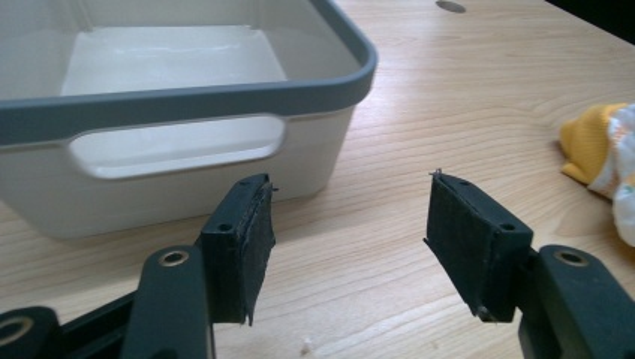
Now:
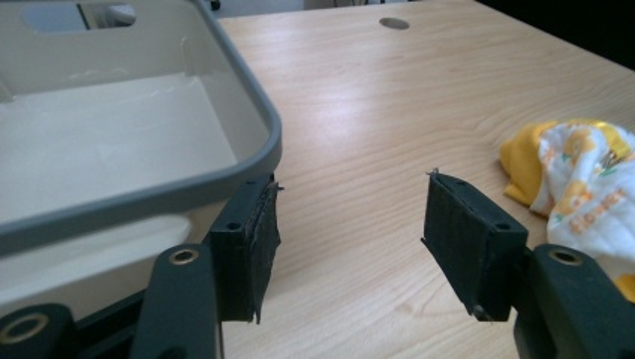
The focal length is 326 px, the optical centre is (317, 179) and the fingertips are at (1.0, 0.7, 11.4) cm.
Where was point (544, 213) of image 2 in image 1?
[604, 191]
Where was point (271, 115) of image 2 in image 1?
[367, 48]
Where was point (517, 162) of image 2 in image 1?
[580, 140]
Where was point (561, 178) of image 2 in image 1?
[631, 155]
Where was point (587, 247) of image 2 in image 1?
out of view
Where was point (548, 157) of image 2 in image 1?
[619, 135]
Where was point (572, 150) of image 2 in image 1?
out of view
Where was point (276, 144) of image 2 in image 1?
[369, 72]
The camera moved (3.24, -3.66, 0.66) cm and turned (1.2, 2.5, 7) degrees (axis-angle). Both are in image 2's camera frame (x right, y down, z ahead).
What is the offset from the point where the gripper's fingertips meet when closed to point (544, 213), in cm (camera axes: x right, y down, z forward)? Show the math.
Match in image 1: (604, 191)
Lens distortion: small
Without the rotation = (604, 191) rotated by (-1.2, -2.5, -7) degrees = (579, 164)
Disparity in y = 164 - 213 = -49 px
Pixels from centre = 164 - 179 = -15 px
Depth = (focal length * move down - pixels from centre * move ahead) / disparity = (326 * (-3.66) - (-15) * 0.66) / (-49) = (-1193.16 - (-9.9)) / (-49) = -1183.26 / (-49) = 24.1 cm
Right of the camera = (x - centre x) * depth / focal length = (544 - 317) * 24.1 / 326 = 16.8 cm
Down from the camera = (y - centre y) * depth / focal length = (213 - 179) * 24.1 / 326 = 2.5 cm
Offset = (right, down, depth) - fingertips = (16.8, 2.5, 24.1) - (1.0, 0.7, 11.4) = (15.8, 1.8, 12.7) cm
Between the fingers? no
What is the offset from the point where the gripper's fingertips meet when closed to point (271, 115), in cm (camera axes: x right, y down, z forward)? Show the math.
Match in image 1: (367, 48)
Lens distortion: small
Without the rotation = (367, 48) rotated by (-1.2, -2.5, -7) degrees = (337, 52)
Disparity in x = 337 - 271 = 66 px
Pixels from centre = 337 - 317 = 20 px
Depth = (focal length * move right - pixels from centre * move ahead) / disparity = (326 * 3.24 - 20 * 0.66) / 66 = (1056.24 - 13.2) / 66 = 1043.04 / 66 = 15.8 cm
Right of the camera = (x - centre x) * depth / focal length = (271 - 317) * 15.8 / 326 = -2.2 cm
Down from the camera = (y - centre y) * depth / focal length = (115 - 179) * 15.8 / 326 = -3.1 cm
Offset = (right, down, depth) - fingertips = (-2.2, -3.1, 15.8) - (1.0, 0.7, 11.4) = (-3.2, -3.8, 4.4) cm
Between the fingers? no
